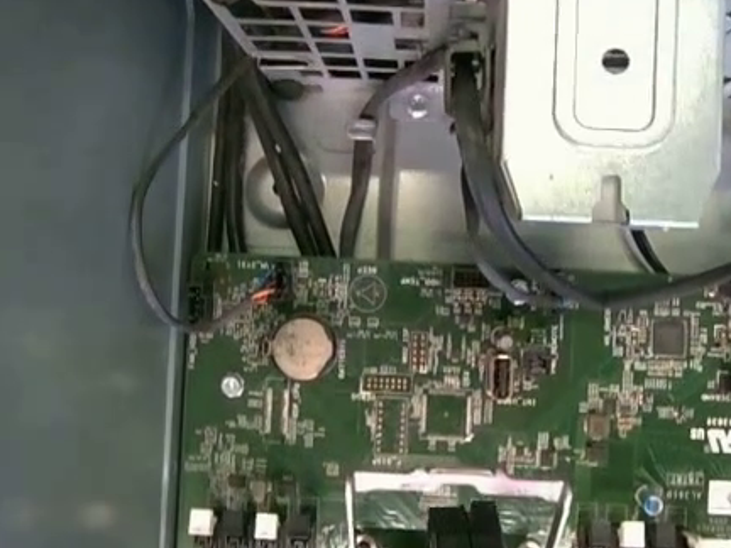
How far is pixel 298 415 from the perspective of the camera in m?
0.230

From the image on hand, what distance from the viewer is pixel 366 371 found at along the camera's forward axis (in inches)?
8.97

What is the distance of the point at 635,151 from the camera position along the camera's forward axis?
0.141 meters

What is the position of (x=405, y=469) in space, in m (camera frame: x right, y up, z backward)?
(0.014, -0.065, -0.226)

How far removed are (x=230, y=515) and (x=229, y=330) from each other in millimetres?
59

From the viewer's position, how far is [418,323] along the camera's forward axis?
22.6cm

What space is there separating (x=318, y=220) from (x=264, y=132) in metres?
0.036

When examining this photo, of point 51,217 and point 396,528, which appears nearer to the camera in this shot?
point 51,217

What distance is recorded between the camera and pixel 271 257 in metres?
0.230

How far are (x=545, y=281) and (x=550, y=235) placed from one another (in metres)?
0.060

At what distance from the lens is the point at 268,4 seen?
17.0 centimetres

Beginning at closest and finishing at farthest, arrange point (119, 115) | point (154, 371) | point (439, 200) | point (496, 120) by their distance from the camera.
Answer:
point (496, 120)
point (119, 115)
point (154, 371)
point (439, 200)

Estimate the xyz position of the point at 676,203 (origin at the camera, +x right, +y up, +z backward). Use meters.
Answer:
(0.067, 0.015, -0.140)

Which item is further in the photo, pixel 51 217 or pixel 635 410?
pixel 635 410

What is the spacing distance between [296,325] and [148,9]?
0.342 ft

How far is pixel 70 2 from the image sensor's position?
0.154 m

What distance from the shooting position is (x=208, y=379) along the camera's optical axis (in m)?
0.232

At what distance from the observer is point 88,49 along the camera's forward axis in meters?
0.163

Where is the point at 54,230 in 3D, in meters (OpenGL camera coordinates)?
(-0.068, 0.010, -0.154)

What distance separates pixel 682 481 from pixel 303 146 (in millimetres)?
176

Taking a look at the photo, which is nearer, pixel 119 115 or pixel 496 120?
pixel 496 120

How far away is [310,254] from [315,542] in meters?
0.097

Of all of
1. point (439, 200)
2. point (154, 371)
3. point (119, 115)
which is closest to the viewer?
point (119, 115)
